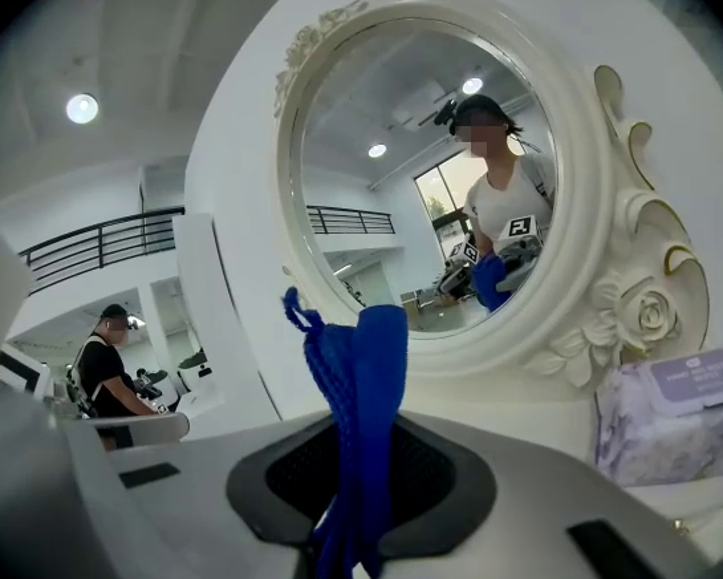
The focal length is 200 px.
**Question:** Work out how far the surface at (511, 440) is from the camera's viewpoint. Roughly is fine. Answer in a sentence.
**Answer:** Seen from the camera, the surface at (511, 440) lies at a depth of 0.16 m.

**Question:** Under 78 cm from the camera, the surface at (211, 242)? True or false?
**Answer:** false

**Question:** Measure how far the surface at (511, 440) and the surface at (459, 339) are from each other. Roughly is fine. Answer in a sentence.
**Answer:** Going straight from the surface at (511, 440) to the surface at (459, 339) covers 0.14 m.

